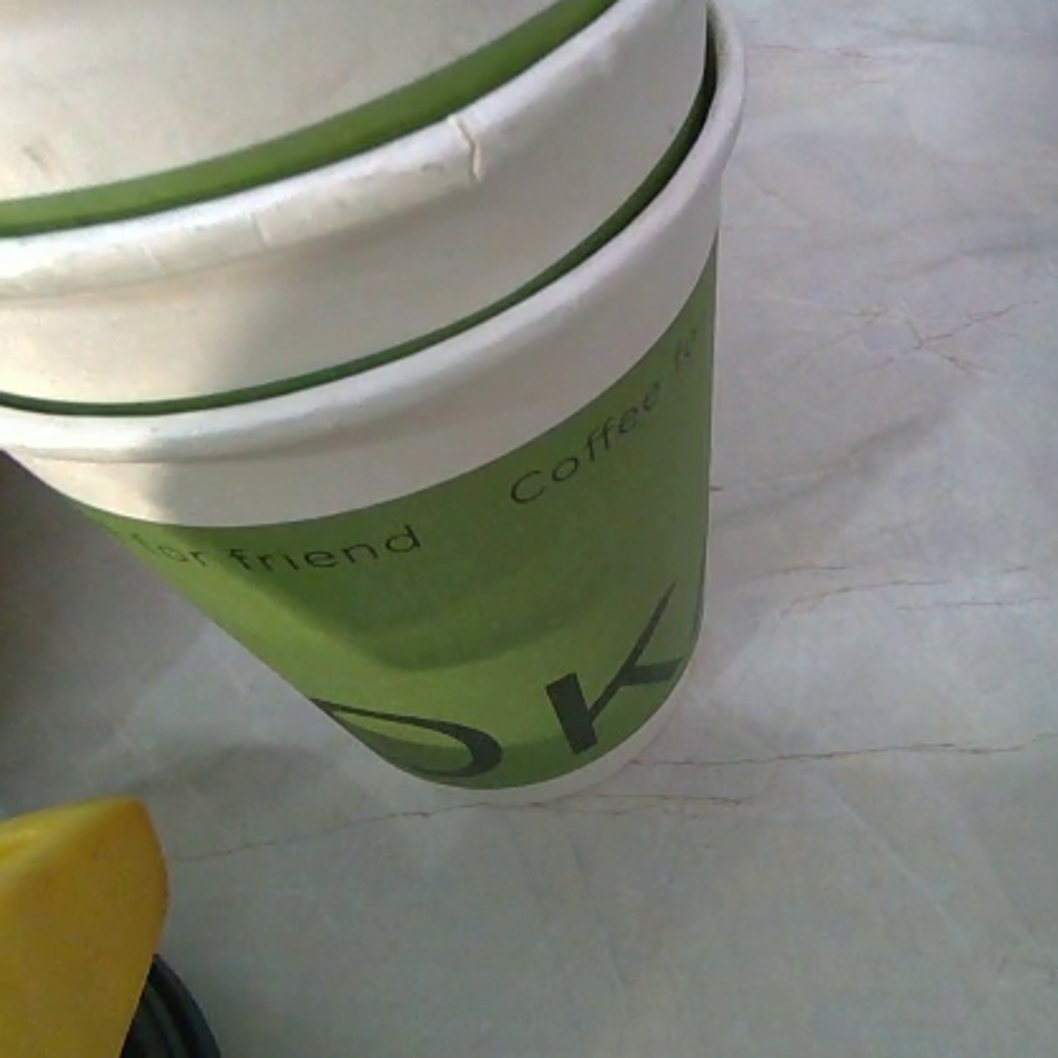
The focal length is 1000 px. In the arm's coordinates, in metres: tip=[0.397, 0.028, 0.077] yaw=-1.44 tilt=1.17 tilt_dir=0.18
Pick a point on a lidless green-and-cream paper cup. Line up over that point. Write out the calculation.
Lidless green-and-cream paper cup: at (454, 537)
Going straight down, the gripper lands at: (701, 1012)
Error right in the image ≈ -0.015 m
Error up in the image ≈ 0.021 m
Image right, in the arm's axes = (cos(yaw), sin(yaw)) = (cos(-1.44), sin(-1.44)) = (0.130, -0.991)
Image up, in the arm's axes = (-sin(yaw), cos(yaw)) = (0.991, 0.130)
Move = error right · image right + error up · image up = -0.015 · (0.130, -0.991) + 0.021 · (0.991, 0.130) = (0.019, 0.018) m
Target = tip + move = (0.397, 0.028) + (0.019, 0.018) = (0.416, 0.046) m
Length of the move = √(0.019² + 0.018²) = 0.026 m
Lined up before the move (within 0.02 m)? 0.026 ≥ 0.02, so no
